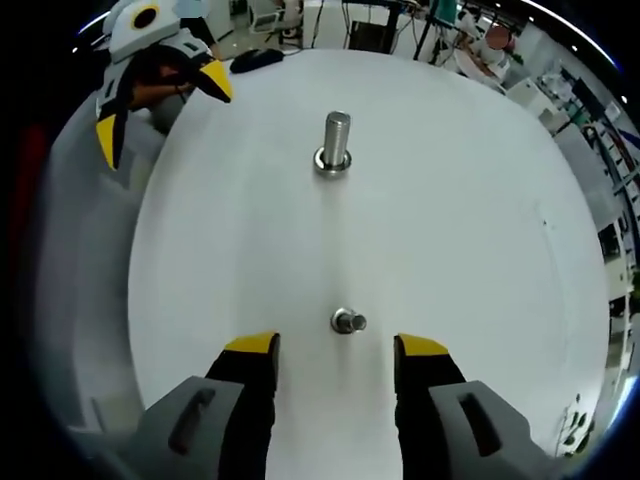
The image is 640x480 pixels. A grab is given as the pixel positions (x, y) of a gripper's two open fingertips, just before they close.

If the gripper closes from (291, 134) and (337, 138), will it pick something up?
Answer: No

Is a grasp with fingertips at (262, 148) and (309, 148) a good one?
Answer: No

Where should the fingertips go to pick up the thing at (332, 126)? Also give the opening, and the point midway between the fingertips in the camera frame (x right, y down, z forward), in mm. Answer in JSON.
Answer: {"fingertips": [[311, 142], [358, 147]], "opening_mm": 41, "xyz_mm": [7, -86, 169]}

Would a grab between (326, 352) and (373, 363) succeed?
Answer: No

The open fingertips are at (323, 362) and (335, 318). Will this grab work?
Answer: No

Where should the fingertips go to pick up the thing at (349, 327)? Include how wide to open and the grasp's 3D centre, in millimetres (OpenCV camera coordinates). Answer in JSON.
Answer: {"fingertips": [[344, 345], [354, 299]], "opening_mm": 36, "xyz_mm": [17, 59, 152]}

